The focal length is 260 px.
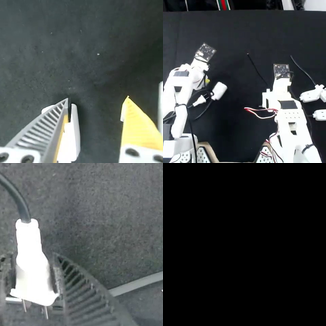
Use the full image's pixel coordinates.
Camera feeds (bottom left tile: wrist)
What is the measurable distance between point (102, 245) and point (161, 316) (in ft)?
0.162

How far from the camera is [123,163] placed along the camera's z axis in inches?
5.51

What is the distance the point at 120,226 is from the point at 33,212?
49mm

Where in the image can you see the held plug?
(29, 248)

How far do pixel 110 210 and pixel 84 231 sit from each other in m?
0.018

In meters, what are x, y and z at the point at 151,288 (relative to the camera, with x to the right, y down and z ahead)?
(0.038, 0.024, 0.147)

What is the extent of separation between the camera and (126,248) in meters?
0.144

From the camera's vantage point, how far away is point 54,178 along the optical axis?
0.138 m

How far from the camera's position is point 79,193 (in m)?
0.140

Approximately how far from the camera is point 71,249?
14.3cm

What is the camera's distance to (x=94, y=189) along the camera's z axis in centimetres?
14.0

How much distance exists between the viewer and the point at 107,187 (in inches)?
5.54

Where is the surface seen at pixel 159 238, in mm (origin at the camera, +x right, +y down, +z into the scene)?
(42, -3, 145)

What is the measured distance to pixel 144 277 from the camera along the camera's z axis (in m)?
0.146
